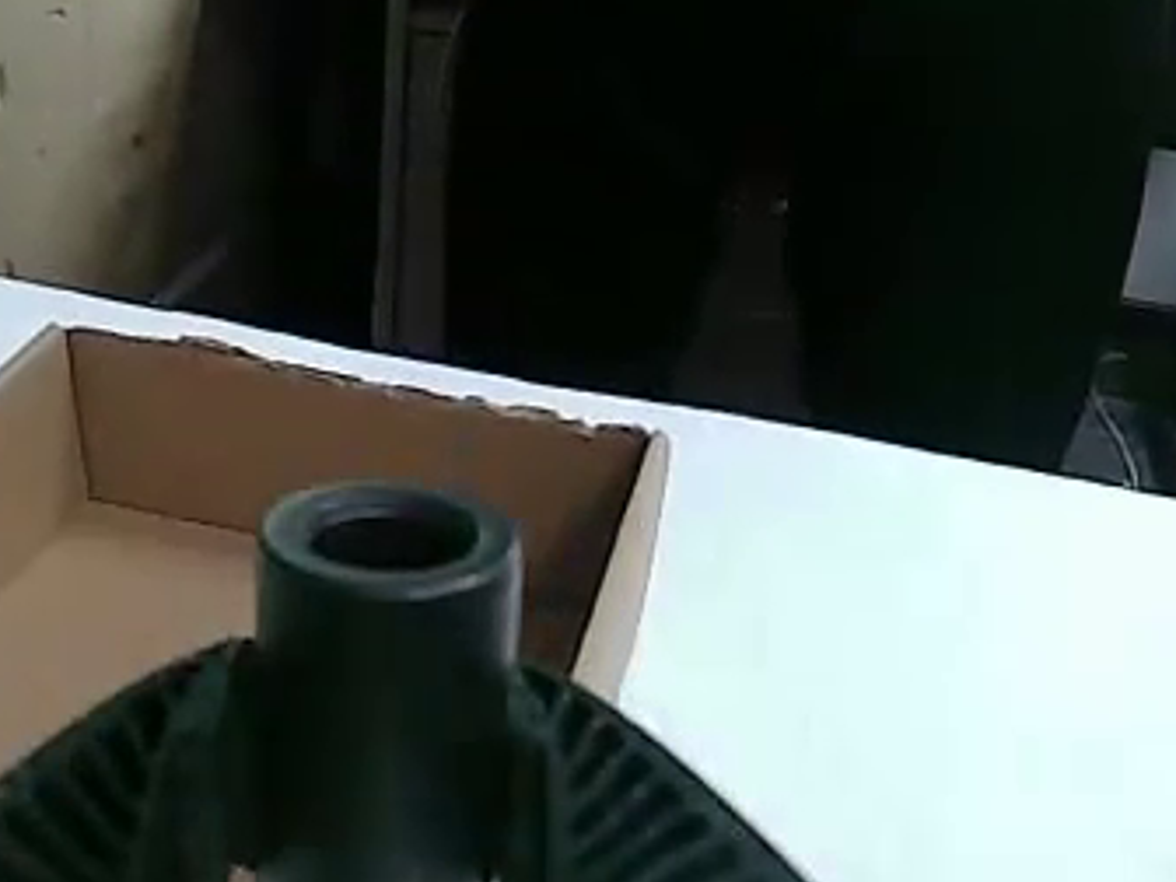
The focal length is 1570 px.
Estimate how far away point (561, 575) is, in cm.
40.2
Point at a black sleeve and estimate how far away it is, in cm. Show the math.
Position in the image: (386, 848)
Edge pixels: (276, 745), (510, 749)
Span in pixels = √((510 - 276)² + (749 - 745)²) = 234 px
Real span ≈ 1.9 cm
Distance from the camera = focal length · real span / span in pixels = 1570 · 1.9 / 234 = 12.7 cm
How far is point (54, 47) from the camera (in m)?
1.406
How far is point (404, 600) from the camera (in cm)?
11.9
